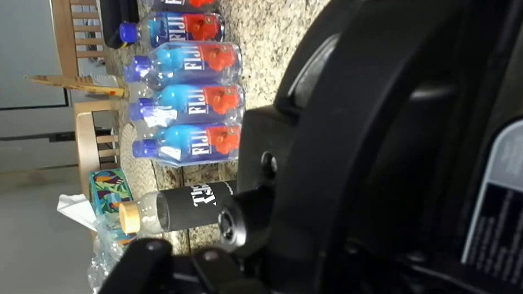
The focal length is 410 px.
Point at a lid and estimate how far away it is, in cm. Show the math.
Position in the image: (130, 218)
Edge pixels: (127, 201), (132, 233)
Apparent size = sqrt((132 - 127)**2 + (233 - 201)**2) = 32 px
Real size ~ 5.0 cm
Distance from the camera = focal length * real size / apparent size = 410 * 5.0 / 32 = 64.1 cm
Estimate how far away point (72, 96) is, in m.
3.588
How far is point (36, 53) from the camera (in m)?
3.504
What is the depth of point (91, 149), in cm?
126.6
